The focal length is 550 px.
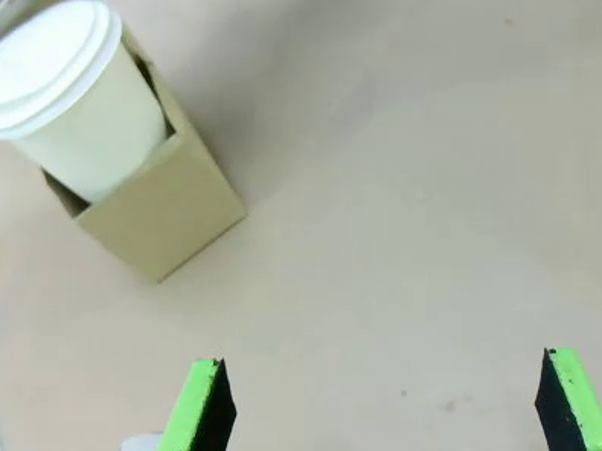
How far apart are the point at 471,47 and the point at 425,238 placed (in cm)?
16.0

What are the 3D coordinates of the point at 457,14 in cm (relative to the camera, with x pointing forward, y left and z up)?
(40.5, -12.2, 16.8)

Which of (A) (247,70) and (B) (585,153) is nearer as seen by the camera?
(B) (585,153)

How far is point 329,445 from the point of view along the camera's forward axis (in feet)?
0.936

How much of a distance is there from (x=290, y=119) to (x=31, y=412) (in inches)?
11.45

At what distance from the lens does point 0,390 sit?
0.378 meters

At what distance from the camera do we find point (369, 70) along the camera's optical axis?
40.4cm

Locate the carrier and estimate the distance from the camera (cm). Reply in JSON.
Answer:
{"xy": [154, 204], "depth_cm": 32.4}

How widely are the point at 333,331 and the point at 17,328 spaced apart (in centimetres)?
26.2

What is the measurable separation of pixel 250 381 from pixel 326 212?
11.7cm

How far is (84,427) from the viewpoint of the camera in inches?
13.38

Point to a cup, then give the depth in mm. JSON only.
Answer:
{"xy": [70, 98], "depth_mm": 239}

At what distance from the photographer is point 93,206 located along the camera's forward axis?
0.985ft

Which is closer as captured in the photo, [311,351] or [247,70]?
[311,351]

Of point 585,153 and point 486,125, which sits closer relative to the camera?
point 585,153

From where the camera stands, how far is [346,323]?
316mm

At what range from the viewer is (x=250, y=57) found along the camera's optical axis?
0.454 meters

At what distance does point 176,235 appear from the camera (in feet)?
1.146

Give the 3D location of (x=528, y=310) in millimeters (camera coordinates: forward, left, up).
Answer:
(284, -124, -47)
